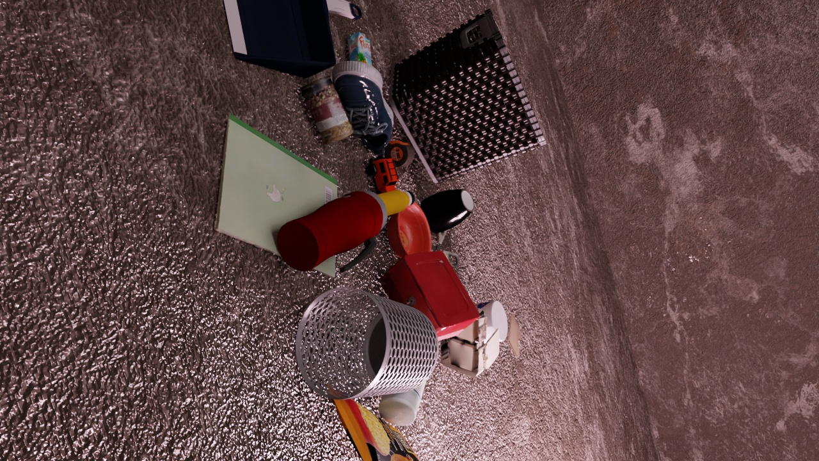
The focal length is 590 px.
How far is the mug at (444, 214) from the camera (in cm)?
130.6
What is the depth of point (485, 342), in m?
1.140
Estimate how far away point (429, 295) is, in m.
1.040
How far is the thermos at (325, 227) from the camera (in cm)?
92.2
